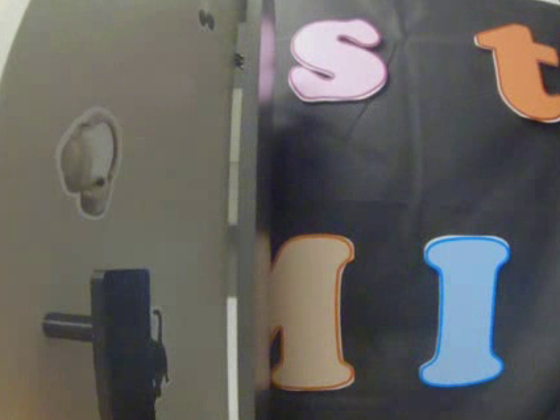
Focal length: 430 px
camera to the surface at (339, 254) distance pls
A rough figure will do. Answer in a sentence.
It's roughly 29in from the lens.
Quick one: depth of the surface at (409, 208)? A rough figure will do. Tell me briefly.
Estimated at 29in.
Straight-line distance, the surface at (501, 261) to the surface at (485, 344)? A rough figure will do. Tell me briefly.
Best guess: 7in.
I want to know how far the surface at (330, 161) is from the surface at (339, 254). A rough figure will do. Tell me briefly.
Somewhere around 8in.
